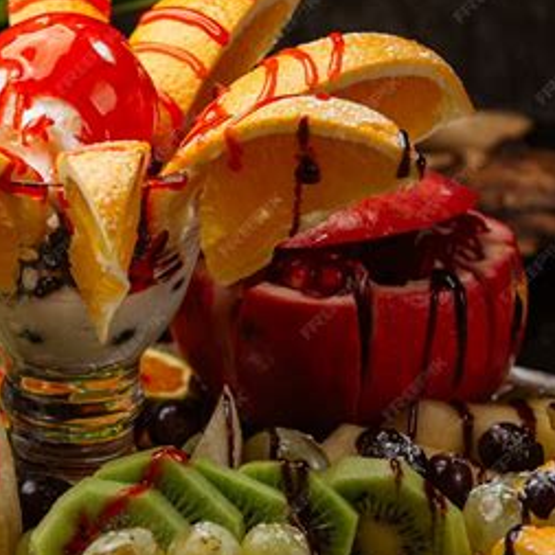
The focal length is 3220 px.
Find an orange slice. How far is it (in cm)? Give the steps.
Position in the image: (354, 80)
Opposite edges: (202, 112), (459, 80)
Size in pixels = √((459 − 202)² + (112 − 80)²) = 259 px
Actual size ≈ 7.7 cm
Depth = focal length × actual size ÷ size in pixels = 3220 × 7.7 ÷ 259 = 95.7 cm
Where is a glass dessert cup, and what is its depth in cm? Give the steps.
Position in the image: (71, 354)
Opposite edges: (20, 474), (189, 207)
Size in pixels = √((189 − 20)² + (474 − 207)²) = 316 px
Actual size ≈ 9.7 cm
Depth = focal length × actual size ÷ size in pixels = 3220 × 9.7 ÷ 316 = 98.8 cm
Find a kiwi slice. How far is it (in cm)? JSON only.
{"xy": [93, 523], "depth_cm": 93.2}
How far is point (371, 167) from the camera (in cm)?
92.4
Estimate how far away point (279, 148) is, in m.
0.924
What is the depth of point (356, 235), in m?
1.029
